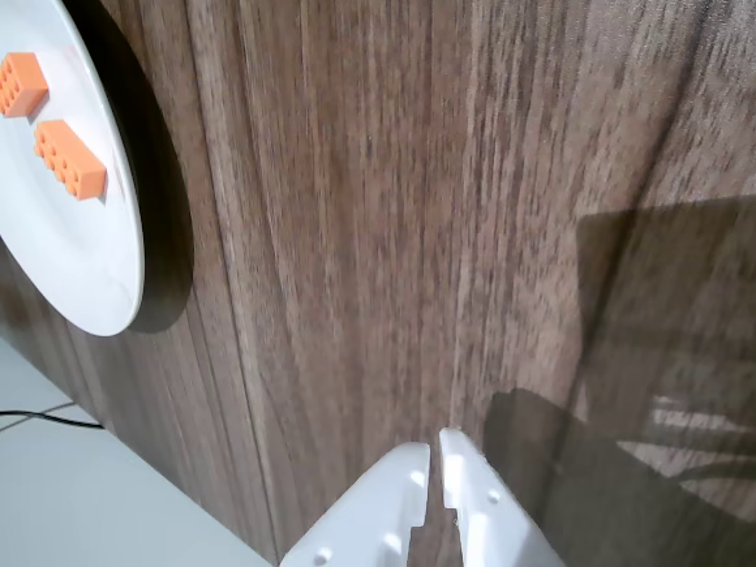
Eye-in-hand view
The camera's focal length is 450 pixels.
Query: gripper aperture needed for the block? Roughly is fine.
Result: 2 cm.
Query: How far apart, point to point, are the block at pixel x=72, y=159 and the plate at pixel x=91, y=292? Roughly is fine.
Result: 8 cm.
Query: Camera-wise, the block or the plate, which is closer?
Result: The block.
